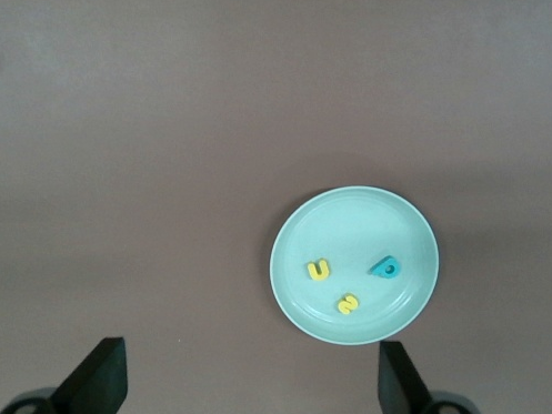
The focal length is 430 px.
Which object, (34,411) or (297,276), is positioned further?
(297,276)

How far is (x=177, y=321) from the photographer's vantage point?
546mm

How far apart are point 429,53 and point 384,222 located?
0.198m

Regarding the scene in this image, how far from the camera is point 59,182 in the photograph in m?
0.505

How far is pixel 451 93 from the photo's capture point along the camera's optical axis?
1.567 ft

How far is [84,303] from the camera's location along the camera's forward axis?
0.541m

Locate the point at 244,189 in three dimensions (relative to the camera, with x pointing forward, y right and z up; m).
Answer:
(0.506, -0.036, 0.021)

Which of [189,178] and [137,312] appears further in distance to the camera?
[137,312]

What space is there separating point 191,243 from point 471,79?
37.6 cm

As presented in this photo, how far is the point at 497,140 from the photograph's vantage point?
489mm

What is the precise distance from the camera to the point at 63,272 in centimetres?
53.1

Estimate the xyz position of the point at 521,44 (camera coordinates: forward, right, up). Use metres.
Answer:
(0.464, 0.273, 0.181)

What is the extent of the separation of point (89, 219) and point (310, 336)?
0.307 metres

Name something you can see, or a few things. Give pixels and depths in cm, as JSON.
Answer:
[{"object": "green plate", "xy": [354, 225], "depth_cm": 51.1}]

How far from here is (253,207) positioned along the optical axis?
0.511 m

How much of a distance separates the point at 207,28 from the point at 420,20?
9.20 inches

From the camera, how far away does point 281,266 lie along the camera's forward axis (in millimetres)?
513

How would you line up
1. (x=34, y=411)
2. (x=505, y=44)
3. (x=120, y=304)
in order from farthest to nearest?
(x=120, y=304) → (x=505, y=44) → (x=34, y=411)
